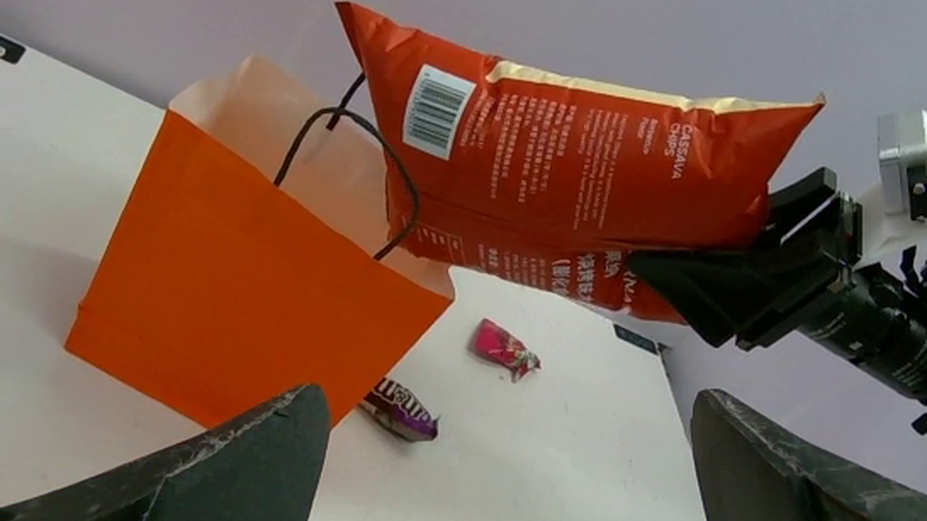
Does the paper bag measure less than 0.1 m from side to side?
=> no
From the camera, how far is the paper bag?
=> 0.460 m
